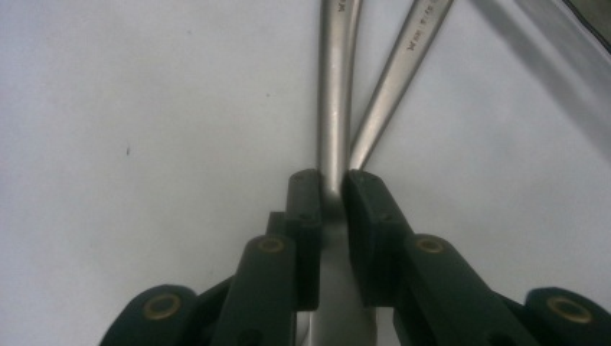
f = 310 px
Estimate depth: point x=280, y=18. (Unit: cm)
around 12.6 centimeters

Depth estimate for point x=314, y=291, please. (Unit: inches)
around 2.8 inches

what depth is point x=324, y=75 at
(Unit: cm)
around 10.0 centimeters

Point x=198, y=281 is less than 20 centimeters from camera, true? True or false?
true

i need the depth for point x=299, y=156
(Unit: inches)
around 4.8 inches

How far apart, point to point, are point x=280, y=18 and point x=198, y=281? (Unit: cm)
around 11.0 centimeters

